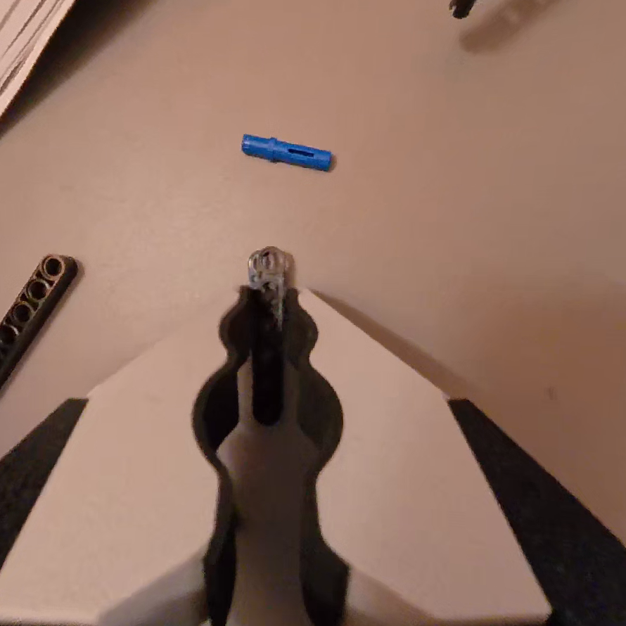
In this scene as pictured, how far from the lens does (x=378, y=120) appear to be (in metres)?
0.16

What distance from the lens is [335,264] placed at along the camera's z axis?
0.515ft

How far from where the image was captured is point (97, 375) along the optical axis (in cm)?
16.0

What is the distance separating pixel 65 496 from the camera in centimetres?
7.4

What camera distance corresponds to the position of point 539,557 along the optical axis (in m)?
0.07

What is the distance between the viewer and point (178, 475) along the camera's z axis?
0.259ft

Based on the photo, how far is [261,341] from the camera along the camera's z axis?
0.508 ft

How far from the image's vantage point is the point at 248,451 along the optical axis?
15.9 cm

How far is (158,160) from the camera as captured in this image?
15.8cm

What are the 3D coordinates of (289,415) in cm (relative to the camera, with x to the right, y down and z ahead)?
(-0.8, 3.0, 15.8)
